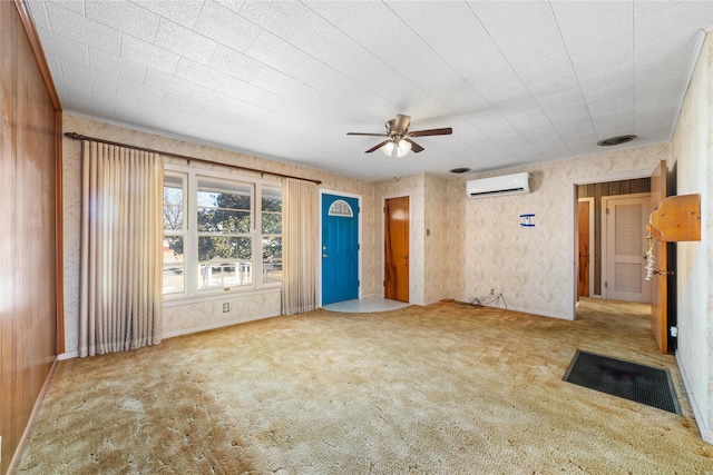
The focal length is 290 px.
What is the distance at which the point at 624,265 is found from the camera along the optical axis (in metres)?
5.98

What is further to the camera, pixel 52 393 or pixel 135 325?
pixel 135 325

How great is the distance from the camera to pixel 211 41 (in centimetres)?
190

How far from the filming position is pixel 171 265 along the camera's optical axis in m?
3.80

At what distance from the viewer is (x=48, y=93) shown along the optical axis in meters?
2.51

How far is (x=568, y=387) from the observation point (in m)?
2.46

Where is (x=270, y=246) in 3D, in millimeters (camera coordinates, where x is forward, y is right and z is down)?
(4793, -1407, 145)

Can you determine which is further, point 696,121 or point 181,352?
point 181,352

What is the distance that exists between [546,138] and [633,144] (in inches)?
49.9

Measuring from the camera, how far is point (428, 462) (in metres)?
1.64

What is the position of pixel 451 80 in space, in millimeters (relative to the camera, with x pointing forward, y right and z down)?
(2342, 759, -1251)

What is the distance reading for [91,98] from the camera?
268cm

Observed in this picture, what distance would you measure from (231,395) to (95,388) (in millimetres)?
1146

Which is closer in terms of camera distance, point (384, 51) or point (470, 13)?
point (470, 13)

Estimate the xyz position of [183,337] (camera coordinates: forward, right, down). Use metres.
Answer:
(3.66, -2.15, 1.25)

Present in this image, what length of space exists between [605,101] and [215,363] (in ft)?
14.6

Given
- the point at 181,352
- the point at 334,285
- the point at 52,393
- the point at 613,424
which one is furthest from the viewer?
the point at 334,285

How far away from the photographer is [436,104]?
2.73 m

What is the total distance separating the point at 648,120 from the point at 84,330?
20.6ft

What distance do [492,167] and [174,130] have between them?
479 cm

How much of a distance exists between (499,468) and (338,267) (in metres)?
4.32

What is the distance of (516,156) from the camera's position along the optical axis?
4438mm

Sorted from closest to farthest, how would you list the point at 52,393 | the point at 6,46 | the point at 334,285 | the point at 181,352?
1. the point at 6,46
2. the point at 52,393
3. the point at 181,352
4. the point at 334,285
